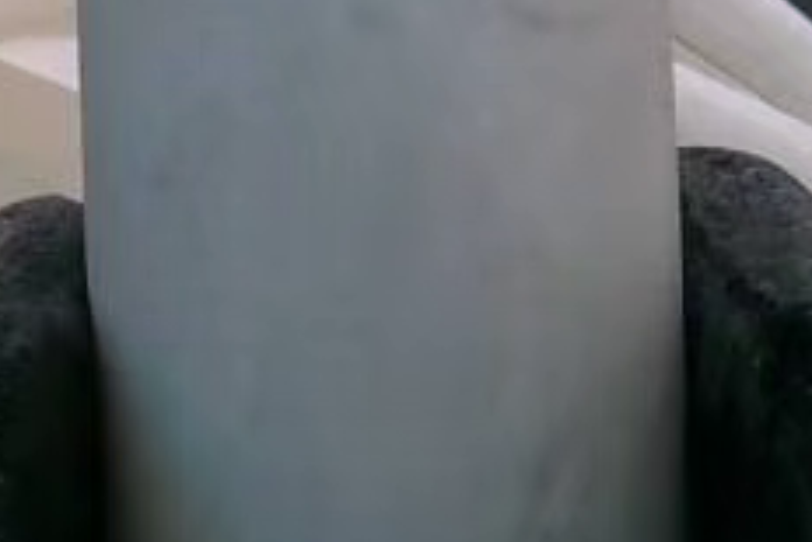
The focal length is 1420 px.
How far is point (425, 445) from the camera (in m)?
0.071
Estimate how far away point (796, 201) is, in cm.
8.4
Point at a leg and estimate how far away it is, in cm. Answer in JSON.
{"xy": [358, 92], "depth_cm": 7.2}
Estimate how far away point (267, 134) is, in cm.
7.4
